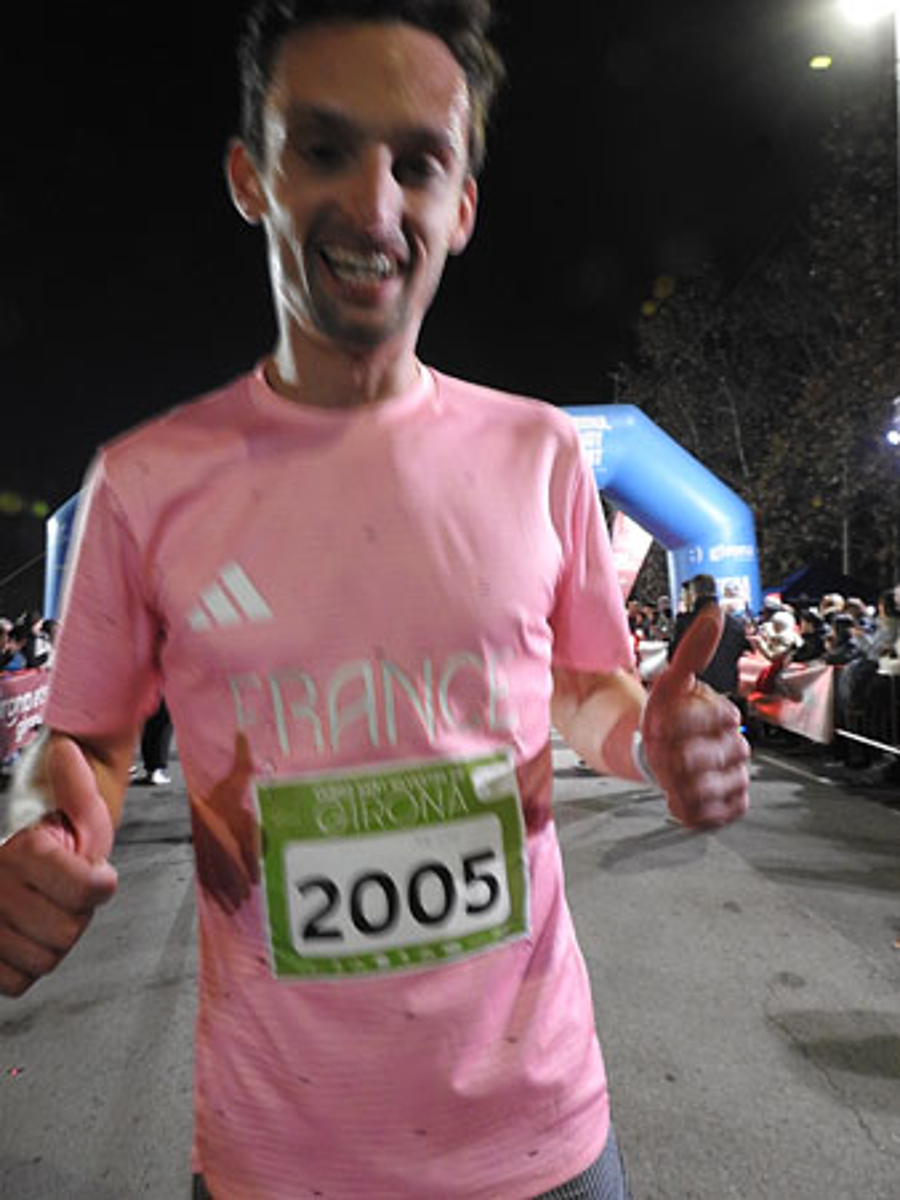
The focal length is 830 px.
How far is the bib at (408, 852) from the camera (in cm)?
66.7
